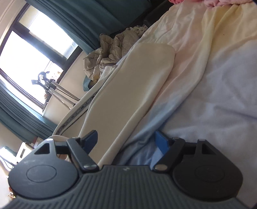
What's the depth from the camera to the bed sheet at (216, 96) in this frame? 12.3 centimetres
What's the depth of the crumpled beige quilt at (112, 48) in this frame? 99.8 centimetres
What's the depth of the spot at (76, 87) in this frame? 151.8 centimetres
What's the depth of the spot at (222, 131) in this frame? 9.4 centimetres
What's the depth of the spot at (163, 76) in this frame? 21.1 centimetres
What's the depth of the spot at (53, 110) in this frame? 154.0 centimetres
